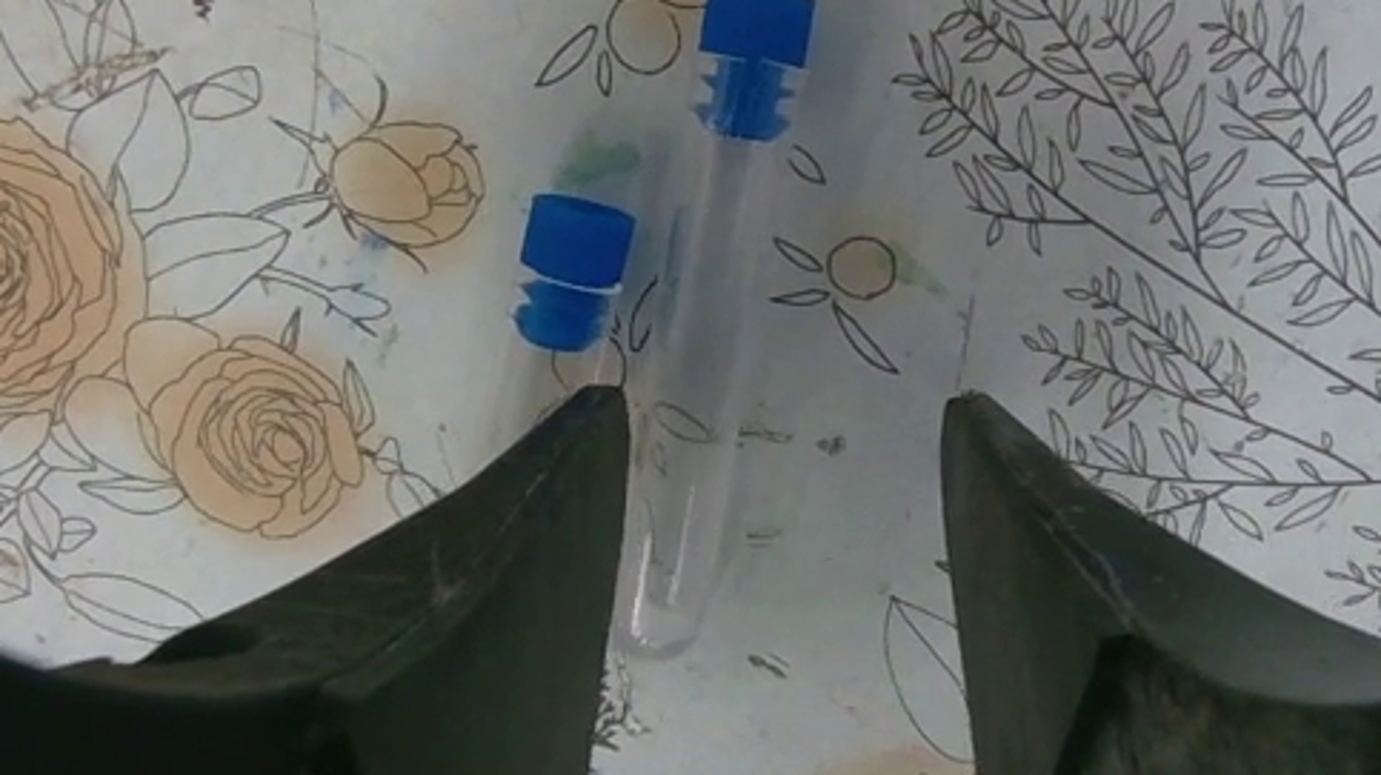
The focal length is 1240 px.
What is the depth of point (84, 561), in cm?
16.4
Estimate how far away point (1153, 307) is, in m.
0.154
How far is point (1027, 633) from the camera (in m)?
0.095
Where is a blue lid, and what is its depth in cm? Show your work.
Pixel: (578, 233)
Edge pixels: (527, 229), (627, 254)
Size in pixels = √((627 - 527)² + (254 - 229)²) = 103 px
Actual size ≈ 1.2 cm
Distance from the camera = focal length × actual size / size in pixels = 1240 × 1.2 / 103 = 14.4 cm
